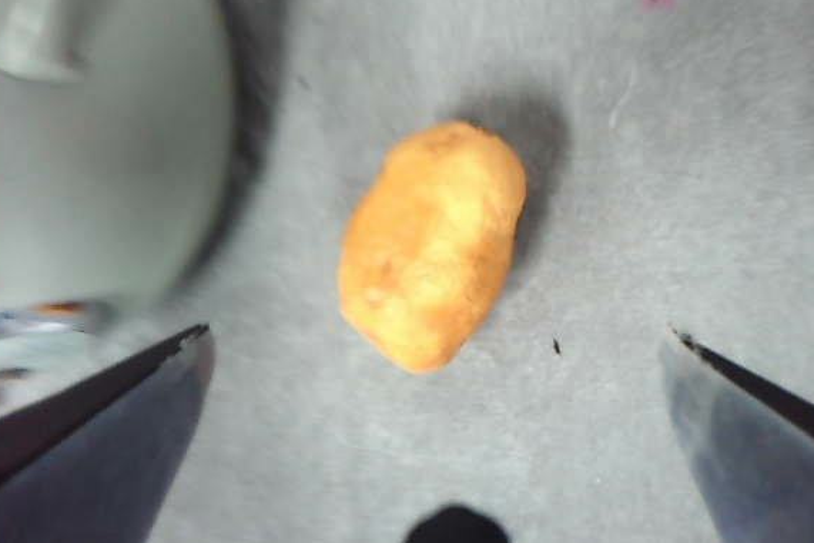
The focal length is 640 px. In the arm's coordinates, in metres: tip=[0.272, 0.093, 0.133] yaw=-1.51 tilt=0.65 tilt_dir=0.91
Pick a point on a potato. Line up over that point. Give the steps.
Potato: pixel (431, 244)
Where the gripper would land: (609, 300)
Error right in the image ≈ -0.045 m
Error up in the image ≈ 0.021 m
Image right, in the arm's axes = (cos(yaw), sin(yaw)) = (cos(-1.51), sin(-1.51)) = (0.061, -0.998)
Image up, in the arm's axes = (-sin(yaw), cos(yaw)) = (0.998, 0.061)
Move = error right × image right + error up × image up = -0.045 × (0.061, -0.998) + 0.021 × (0.998, 0.061) = (0.018, 0.046) m
Target = tip + move = (0.272, 0.093) + (0.018, 0.046) = (0.290, 0.139) m
Distance to move = √(0.018² + 0.046²) = 0.049 m
Lined up to begin with (within 0.02 m)? 0.049 ≥ 0.02, so no
